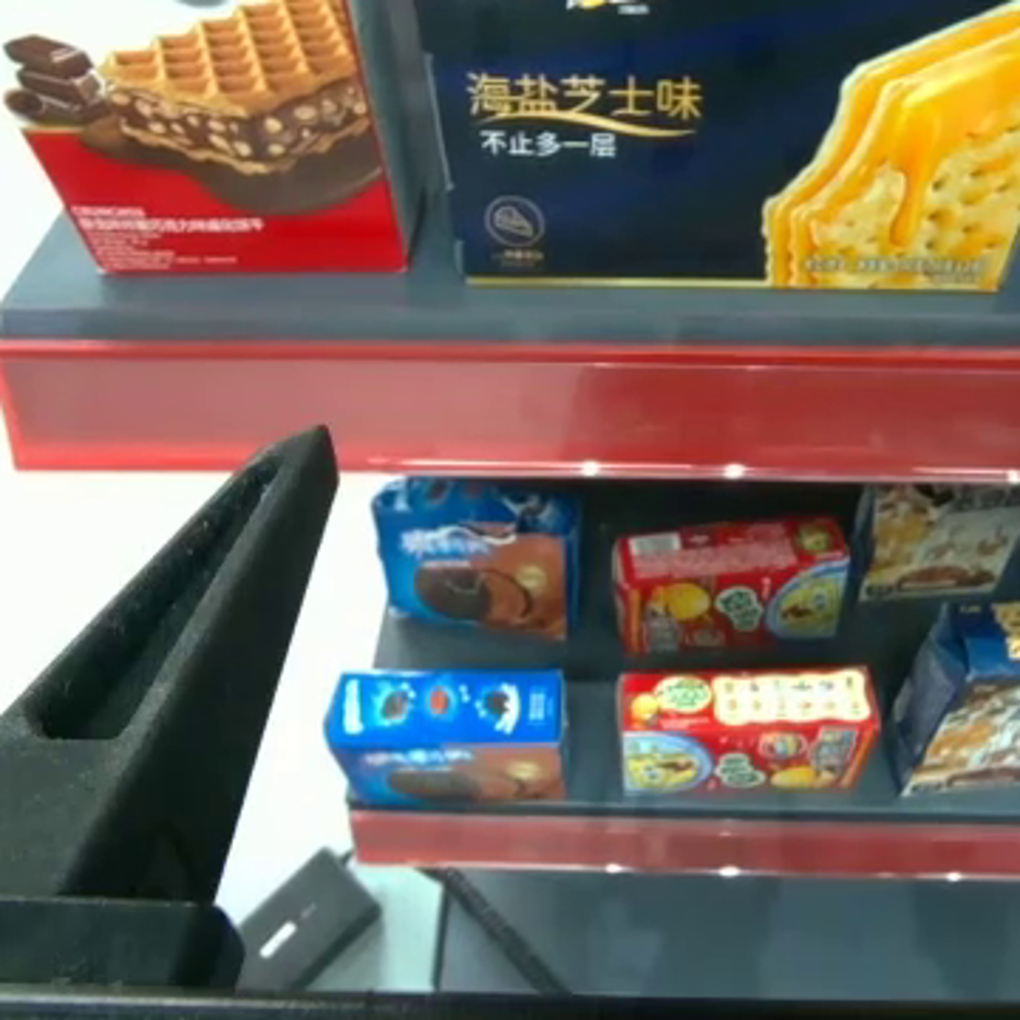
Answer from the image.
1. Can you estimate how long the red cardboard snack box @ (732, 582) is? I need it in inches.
about 5.4 in
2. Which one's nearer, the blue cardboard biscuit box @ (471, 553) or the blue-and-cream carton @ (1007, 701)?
the blue-and-cream carton
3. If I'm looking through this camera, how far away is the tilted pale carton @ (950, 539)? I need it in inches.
about 22.5 in
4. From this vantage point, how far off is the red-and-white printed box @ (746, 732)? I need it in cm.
about 49.2 cm
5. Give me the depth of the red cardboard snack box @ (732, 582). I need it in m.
about 0.550 m
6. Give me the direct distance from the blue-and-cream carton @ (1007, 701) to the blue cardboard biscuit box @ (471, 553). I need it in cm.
about 30.8 cm
